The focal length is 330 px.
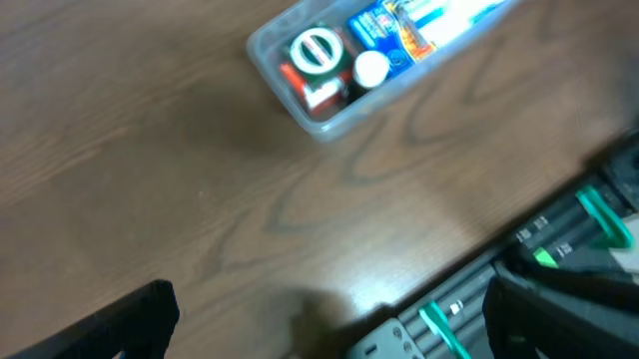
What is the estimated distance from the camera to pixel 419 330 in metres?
0.363

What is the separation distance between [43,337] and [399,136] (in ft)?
1.703

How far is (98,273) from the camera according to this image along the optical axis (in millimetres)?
412

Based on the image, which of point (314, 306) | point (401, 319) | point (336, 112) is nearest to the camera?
point (401, 319)

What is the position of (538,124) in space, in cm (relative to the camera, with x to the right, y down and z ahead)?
(28.1, -7.3, 41.7)

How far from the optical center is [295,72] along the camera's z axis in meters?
0.385

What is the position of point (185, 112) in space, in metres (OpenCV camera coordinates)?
(-0.185, -0.092, 0.437)

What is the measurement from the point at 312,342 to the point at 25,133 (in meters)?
0.477

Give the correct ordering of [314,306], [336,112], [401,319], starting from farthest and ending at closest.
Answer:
[336,112] → [314,306] → [401,319]

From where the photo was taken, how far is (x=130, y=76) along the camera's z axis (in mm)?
447

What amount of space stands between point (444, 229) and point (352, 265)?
0.404 ft

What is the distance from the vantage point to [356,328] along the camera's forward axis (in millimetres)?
392

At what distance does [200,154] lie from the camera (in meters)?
0.428

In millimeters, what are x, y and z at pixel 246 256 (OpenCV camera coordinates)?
(-96, 96, 408)

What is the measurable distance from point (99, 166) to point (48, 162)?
72 millimetres

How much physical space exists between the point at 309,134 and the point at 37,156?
371 mm

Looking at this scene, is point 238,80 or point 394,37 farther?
point 238,80

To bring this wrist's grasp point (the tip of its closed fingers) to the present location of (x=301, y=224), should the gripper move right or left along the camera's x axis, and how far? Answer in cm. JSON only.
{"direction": "left", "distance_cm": 2.6}

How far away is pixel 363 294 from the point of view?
39.7cm

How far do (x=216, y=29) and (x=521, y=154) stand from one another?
0.443m

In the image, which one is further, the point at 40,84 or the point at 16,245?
the point at 40,84

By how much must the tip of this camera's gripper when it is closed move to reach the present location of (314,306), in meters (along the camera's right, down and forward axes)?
(-0.009, 0.121, 0.302)

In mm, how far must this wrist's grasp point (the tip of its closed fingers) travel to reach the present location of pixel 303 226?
317

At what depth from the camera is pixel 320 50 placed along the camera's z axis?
1.217 ft

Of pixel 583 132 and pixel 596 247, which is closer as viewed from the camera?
pixel 596 247

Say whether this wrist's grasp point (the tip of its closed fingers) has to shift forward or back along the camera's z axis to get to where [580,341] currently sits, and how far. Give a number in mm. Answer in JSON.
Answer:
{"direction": "back", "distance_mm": 34}

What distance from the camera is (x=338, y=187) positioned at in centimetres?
41.6
